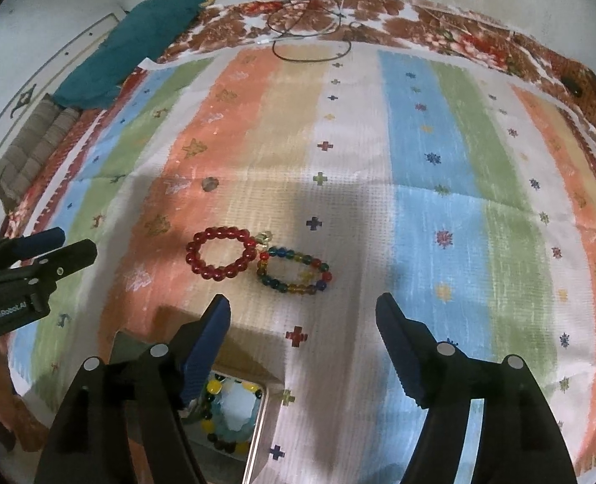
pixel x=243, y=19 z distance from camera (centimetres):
55
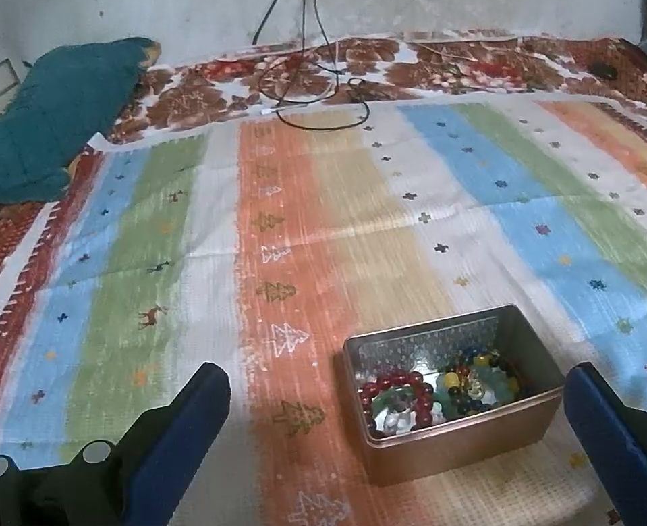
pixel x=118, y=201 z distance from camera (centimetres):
61
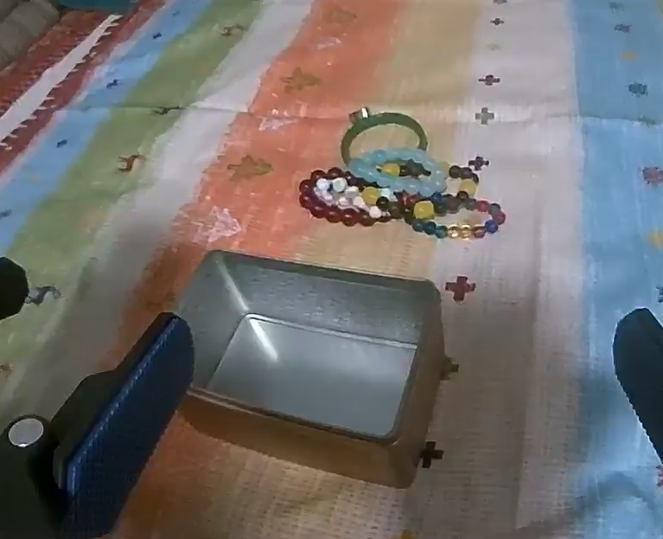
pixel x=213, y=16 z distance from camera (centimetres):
66
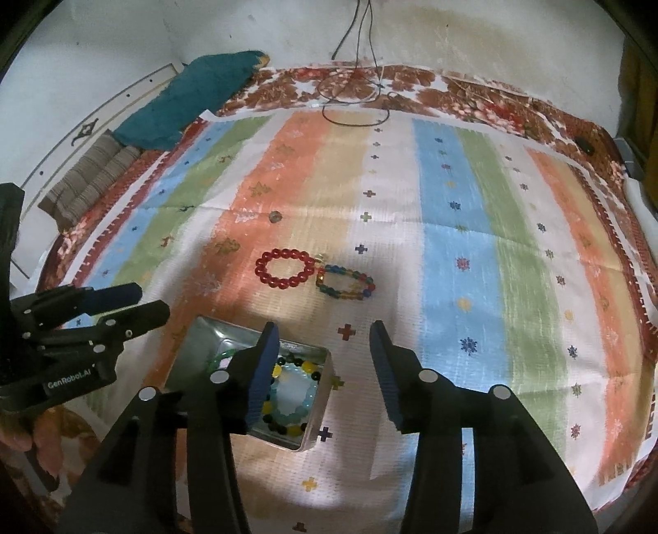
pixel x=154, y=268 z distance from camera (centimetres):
34
